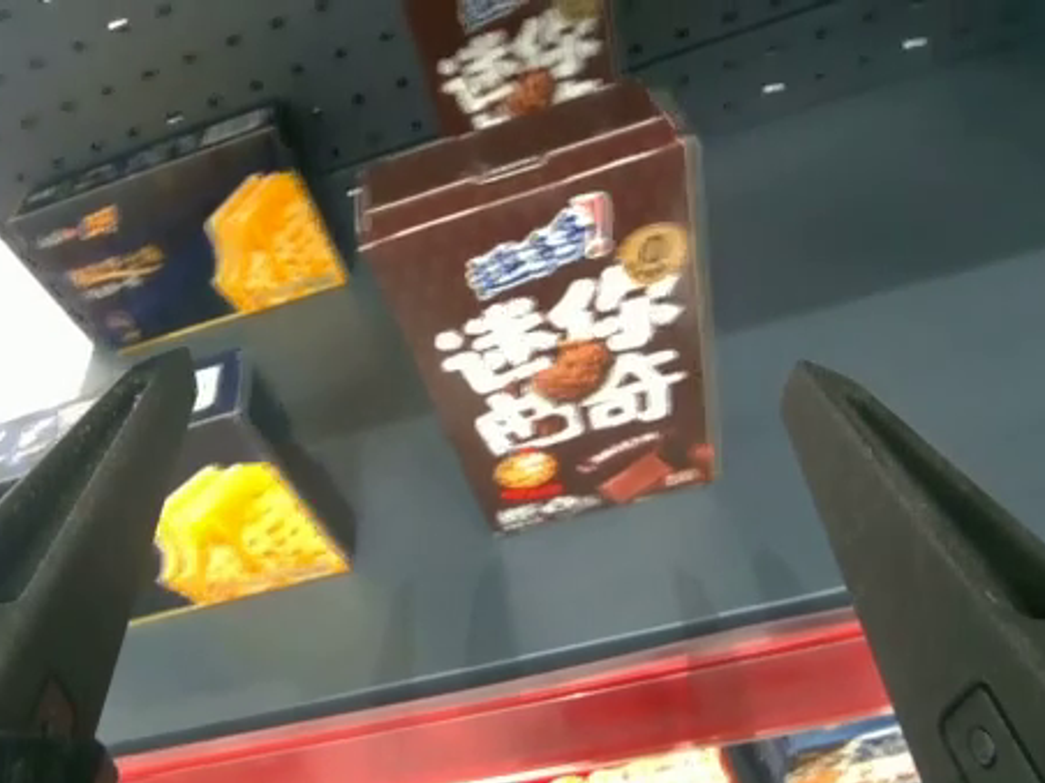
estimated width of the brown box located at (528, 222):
8.9 cm
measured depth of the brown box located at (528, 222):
20.4 cm
